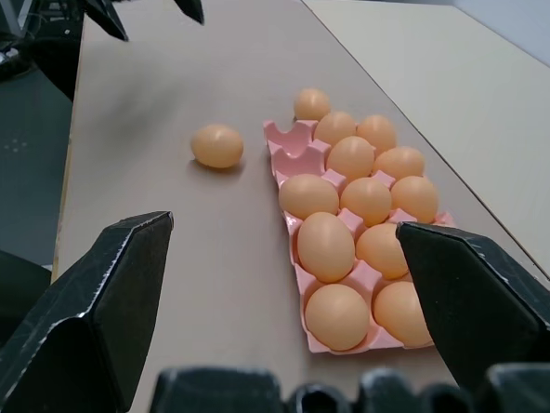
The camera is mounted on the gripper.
the spot at pixel (401, 120) vs the carton at (290, 150) depth delta: 9 centimeters.
the spot at pixel (499, 344) depth (from camera): 7 centimeters.
the spot at pixel (520, 228) distance from viewpoint: 35 centimeters.
the spot at pixel (242, 218)–the carton at (290, 150) distance: 10 centimeters.
